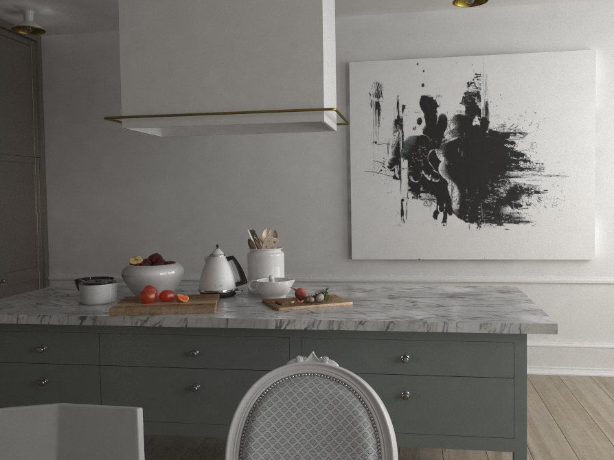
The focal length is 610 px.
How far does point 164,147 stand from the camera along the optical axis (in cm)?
434

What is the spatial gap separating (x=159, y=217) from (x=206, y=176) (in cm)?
46

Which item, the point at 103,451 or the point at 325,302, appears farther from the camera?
the point at 325,302

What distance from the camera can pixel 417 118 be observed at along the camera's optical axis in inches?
156

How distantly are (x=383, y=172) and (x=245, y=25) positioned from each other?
1.72m

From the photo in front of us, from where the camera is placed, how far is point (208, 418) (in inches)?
94.6

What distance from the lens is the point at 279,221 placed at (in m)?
4.22

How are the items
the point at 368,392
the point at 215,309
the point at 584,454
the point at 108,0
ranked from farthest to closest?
1. the point at 108,0
2. the point at 584,454
3. the point at 215,309
4. the point at 368,392

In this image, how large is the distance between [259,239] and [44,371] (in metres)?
1.09

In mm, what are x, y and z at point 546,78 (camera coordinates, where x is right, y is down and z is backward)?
(1514, -958, -3820)

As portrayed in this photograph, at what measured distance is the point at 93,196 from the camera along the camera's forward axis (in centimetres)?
445

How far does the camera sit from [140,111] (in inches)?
105

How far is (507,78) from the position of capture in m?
3.86

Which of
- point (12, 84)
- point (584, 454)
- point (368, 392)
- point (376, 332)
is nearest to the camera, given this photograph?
point (368, 392)

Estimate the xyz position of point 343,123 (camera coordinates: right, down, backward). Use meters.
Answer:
(0.18, -0.52, -2.97)

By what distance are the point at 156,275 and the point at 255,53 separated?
1037 mm

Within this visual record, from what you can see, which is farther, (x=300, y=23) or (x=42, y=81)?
(x=42, y=81)

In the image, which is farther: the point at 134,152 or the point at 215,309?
the point at 134,152

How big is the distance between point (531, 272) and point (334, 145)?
1542mm

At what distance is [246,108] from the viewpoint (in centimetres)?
259

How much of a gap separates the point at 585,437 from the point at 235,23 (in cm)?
250

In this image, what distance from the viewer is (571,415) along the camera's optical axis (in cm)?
318

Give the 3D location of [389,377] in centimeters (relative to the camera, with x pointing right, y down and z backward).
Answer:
(31, 55, -227)
